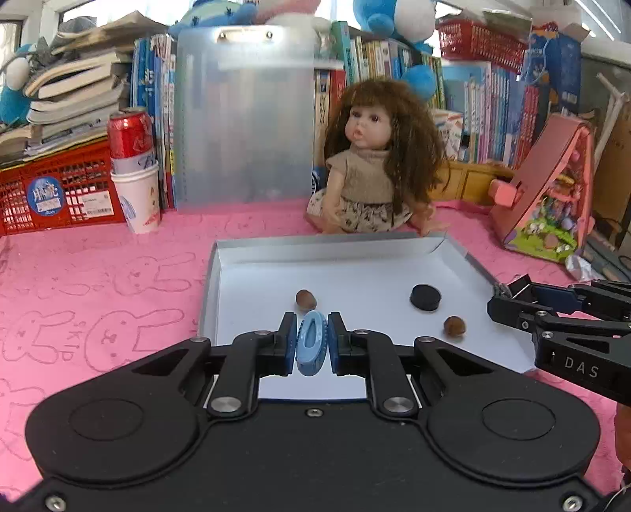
distance from camera to the black disc @ (425, 297)? -> 28.9 centimeters
What is the depth value of the red can @ (130, 136)? -> 30.8 centimeters
How far away does the shallow white box lid @ (244, 252) sit from the point where this was shot? -> 33.0 centimeters
Estimate the camera's range to the pink toy house @ (552, 197). -> 35.8 centimeters
Compute the depth of the doll @ (374, 157) in camera coordinates. -> 39.6 centimeters
Tell me the depth offset from the spot at (457, 335) to the spot at (493, 203). -> 29.9 centimeters
If you stretched a string from the spot at (457, 335) straight to the red can @ (130, 136), how long would it be? -> 44.5 centimeters
If I'm looking through this camera, how far away is the spot at (468, 133)? -> 50.5 centimeters
